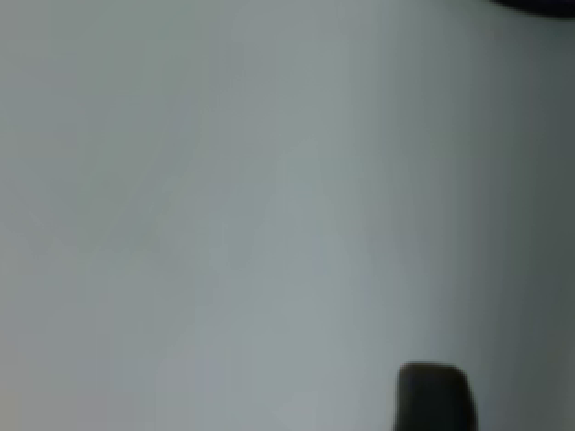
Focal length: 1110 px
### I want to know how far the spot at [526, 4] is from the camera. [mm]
459 millimeters.

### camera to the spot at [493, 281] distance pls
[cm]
49.1 centimeters.

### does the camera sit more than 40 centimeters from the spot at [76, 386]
Yes.

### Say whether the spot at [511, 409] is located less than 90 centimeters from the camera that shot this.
Yes.

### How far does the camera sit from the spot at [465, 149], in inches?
19.0 inches.

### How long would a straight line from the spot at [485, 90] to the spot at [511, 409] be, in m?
0.142 meters.

